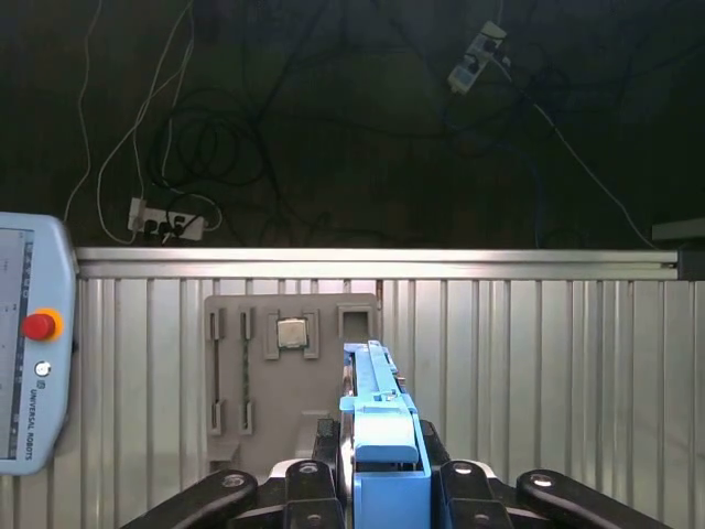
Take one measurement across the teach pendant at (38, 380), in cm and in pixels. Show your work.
Physical size ≈ 29.1 cm
Edges: (38, 215), (38, 471)
Apparent size = 471 - 215 = 256 px
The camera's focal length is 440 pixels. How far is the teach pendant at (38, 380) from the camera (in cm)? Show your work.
Depth = focal length × physical size / apparent size = 440 × 29.1 / 256 = 50.0 cm
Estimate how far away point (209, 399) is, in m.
0.514
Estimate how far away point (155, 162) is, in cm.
135.7
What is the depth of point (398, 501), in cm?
11.9
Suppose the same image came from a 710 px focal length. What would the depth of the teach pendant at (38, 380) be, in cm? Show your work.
Depth = focal length × physical size / apparent size = 710 × 29.1 / 256 = 80.7 cm
